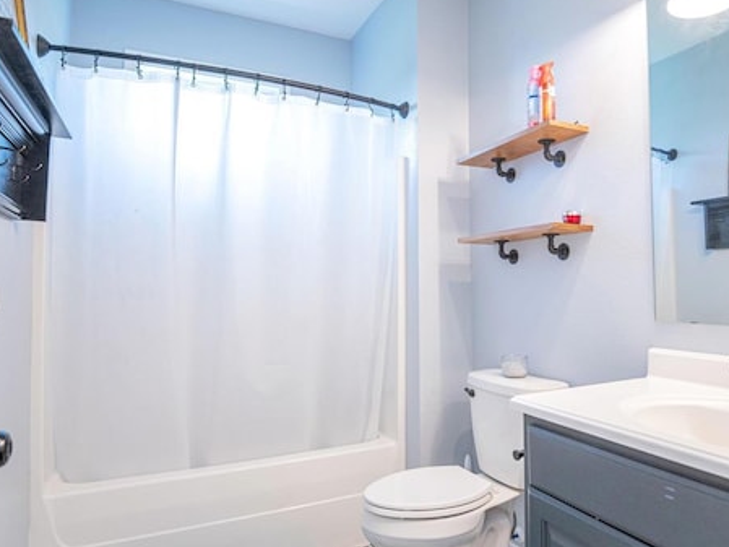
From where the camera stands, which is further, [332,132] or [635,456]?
[332,132]

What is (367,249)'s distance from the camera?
2330 mm

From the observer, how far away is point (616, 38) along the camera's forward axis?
4.98 feet

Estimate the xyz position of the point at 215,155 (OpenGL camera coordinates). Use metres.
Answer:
(-0.60, 0.49, -2.13)

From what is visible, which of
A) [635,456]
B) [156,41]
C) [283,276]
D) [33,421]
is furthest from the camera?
[156,41]

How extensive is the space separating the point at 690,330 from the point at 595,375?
1.23ft

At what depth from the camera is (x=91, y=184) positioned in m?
1.96

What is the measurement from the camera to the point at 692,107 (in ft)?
4.21

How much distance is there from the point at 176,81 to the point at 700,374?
2.10 m

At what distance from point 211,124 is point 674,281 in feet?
5.96

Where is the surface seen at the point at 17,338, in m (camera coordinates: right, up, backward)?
(-1.06, -0.20, -1.67)

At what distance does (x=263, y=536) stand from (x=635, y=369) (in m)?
1.56

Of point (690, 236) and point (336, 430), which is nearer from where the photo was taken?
point (690, 236)

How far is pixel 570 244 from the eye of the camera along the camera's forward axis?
170cm

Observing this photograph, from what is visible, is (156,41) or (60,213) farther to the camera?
(156,41)

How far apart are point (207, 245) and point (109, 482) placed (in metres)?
0.94

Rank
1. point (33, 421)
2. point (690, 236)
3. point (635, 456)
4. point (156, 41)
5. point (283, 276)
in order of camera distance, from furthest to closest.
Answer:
point (156, 41) → point (283, 276) → point (33, 421) → point (690, 236) → point (635, 456)

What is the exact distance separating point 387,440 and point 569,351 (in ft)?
3.34

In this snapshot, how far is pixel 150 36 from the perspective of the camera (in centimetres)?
268

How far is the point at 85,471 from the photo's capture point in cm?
194

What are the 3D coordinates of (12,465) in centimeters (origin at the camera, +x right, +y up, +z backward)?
(-101, -56, -158)

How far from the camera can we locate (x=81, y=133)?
1.95 metres

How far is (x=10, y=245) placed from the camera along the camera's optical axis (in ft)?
5.20
